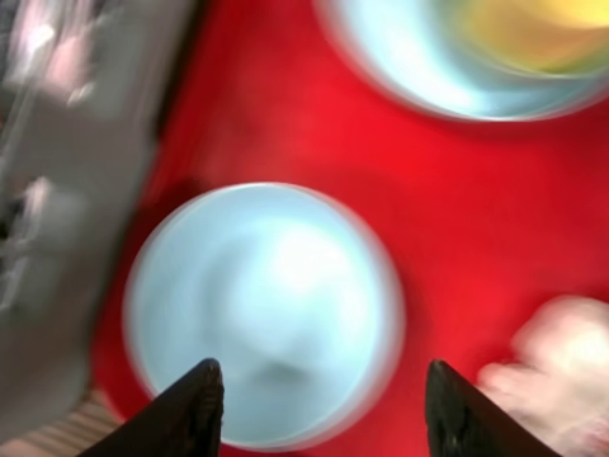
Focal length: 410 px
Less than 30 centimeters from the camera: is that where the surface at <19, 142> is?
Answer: Yes.
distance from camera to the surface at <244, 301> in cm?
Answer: Approximately 23.4 centimeters.
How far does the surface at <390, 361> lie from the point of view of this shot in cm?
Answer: Approximately 22.7 centimeters.
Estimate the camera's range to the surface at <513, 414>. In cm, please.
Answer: Approximately 21.1 centimeters.
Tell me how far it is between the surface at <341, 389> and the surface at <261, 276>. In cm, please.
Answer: Approximately 7.6 centimeters.
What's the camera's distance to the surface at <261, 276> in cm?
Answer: Approximately 23.4 centimeters.
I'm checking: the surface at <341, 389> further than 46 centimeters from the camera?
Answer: No.
